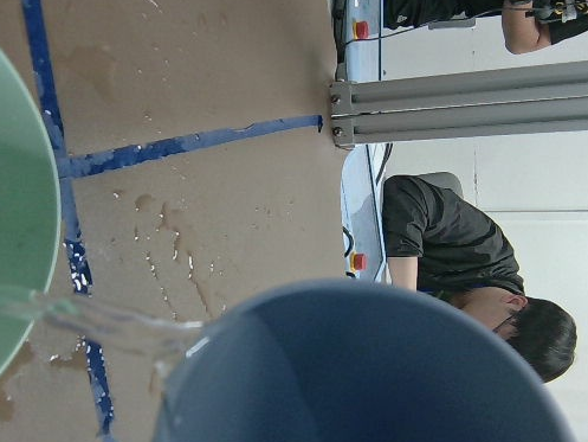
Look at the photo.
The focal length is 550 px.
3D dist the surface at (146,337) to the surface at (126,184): 8.1 centimetres
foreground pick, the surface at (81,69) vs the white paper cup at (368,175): No white paper cup in view
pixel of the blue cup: (379,422)
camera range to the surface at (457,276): 137.1 centimetres
